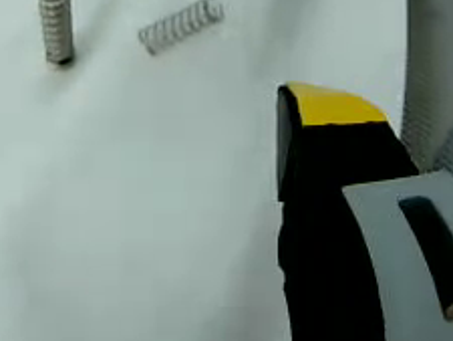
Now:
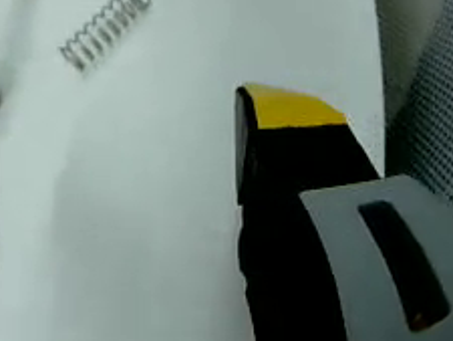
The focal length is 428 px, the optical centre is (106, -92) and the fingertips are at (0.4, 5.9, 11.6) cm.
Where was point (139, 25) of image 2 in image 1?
[210, 33]
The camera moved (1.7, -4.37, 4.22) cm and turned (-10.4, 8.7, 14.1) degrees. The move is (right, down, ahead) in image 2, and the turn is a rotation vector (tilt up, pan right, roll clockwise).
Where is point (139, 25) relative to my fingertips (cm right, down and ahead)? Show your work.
In image 1: (210, 33)
Lens distortion: small
Corrected for the turn = (210, 33) rotated by (10.4, -8.7, -14.1) degrees = (158, -69)
Disparity in y = -69 - 25 = -94 px
Pixels from centre = -69 - (-92) = 23 px
Depth = (focal length * move down - pixels from centre * move ahead) / disparity = (428 * (-4.37) - 23 * 4.22) / (-94) = (-1870.36 - 97.06) / (-94) = -1967.42 / (-94) = 20.9 cm
Right of the camera: about 1.7 cm
Down from the camera: about 5.9 cm
From the fingertips = (right, down, depth) - fingertips = (1.7, 5.9, 20.9) - (0.4, 5.9, 11.6) = (1.3, 0.0, 9.3) cm
Would the fingertips close on that exact spot? no
